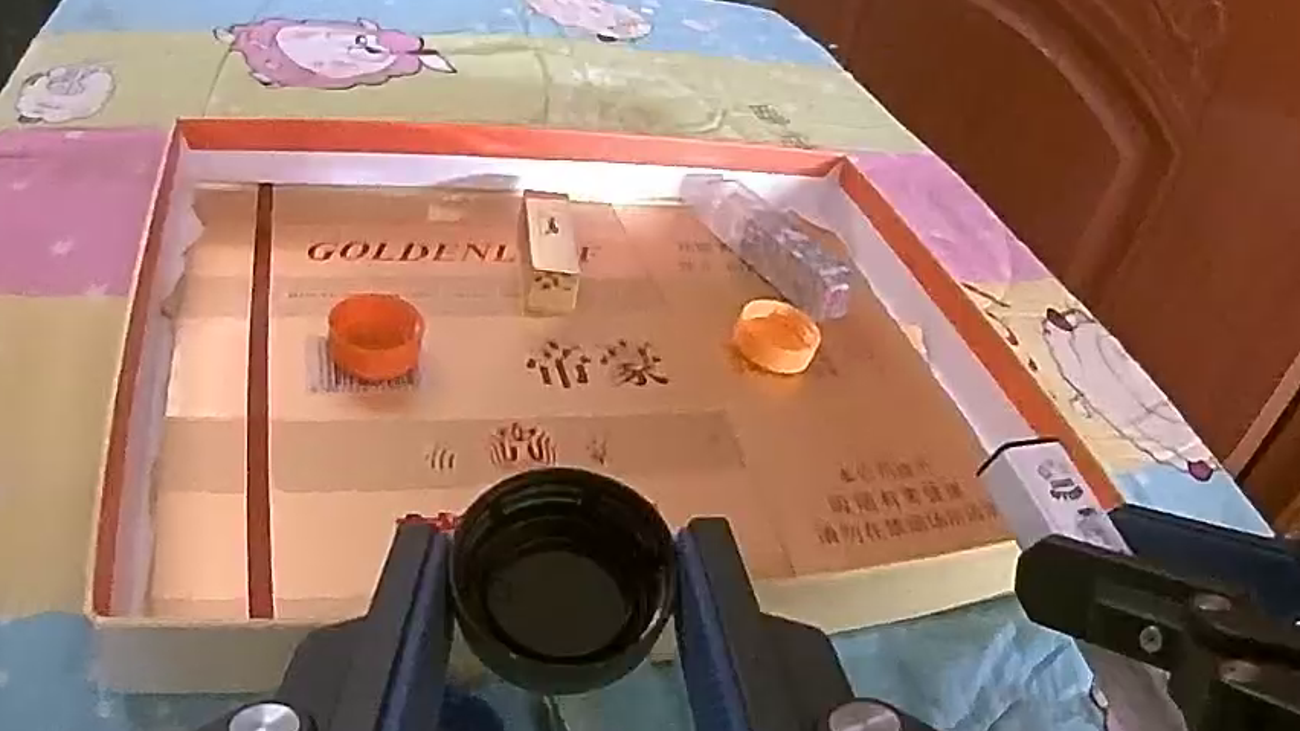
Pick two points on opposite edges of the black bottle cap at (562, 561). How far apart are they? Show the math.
Real size ≈ 3.1 cm
Opposite edges: (562, 467), (562, 693)
Size in the image = 693 - 467 = 226 px
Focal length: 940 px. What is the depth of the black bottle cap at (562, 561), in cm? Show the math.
Depth = focal length · real size / size in the image = 940 · 3.1 / 226 = 12.9 cm
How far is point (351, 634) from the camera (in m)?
0.095
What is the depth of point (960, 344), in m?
0.344
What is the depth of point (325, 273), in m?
0.330
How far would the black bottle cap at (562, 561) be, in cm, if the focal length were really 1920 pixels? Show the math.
Depth = focal length · real size / size in the image = 1920 · 3.1 / 226 = 26.3 cm
